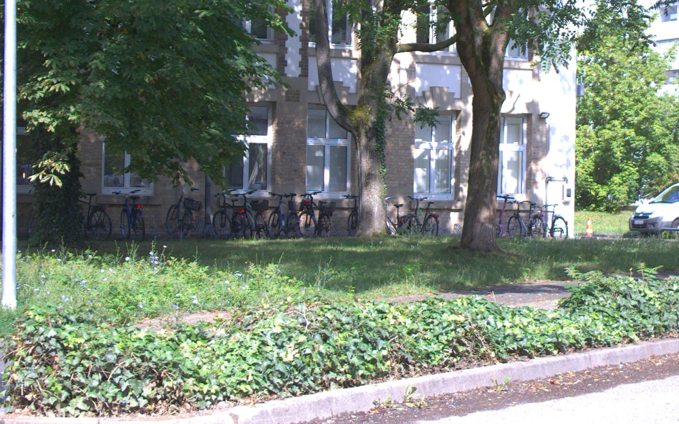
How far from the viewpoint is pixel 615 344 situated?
11.1 meters

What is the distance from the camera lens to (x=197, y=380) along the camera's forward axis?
24.8 ft

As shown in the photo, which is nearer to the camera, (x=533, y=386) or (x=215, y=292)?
(x=533, y=386)

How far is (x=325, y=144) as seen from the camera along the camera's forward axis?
3468cm

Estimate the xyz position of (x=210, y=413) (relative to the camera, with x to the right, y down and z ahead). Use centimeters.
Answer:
(-68, 106, 739)

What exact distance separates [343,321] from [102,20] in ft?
33.2

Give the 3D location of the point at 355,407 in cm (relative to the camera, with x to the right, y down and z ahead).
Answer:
(10, 115, 823)

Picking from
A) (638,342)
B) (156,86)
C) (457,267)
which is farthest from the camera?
(156,86)

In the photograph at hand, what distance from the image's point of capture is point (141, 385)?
7.46 m

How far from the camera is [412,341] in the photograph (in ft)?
29.4

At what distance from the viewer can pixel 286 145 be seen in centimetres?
3371

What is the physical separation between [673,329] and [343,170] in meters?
23.0

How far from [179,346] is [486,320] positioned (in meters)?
2.75

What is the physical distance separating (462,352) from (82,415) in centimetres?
312

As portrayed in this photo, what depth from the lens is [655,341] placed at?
11.4m

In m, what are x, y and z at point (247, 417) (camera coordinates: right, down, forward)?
(-0.50, 1.11, 7.57)

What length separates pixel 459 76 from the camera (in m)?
35.3

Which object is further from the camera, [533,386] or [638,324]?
[638,324]

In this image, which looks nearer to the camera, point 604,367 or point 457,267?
point 604,367

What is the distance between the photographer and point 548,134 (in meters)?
36.4

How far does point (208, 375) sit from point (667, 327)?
17.6 ft

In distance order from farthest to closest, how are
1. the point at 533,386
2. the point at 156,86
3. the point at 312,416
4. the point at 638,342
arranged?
the point at 156,86
the point at 638,342
the point at 533,386
the point at 312,416

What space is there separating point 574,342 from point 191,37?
30.3ft
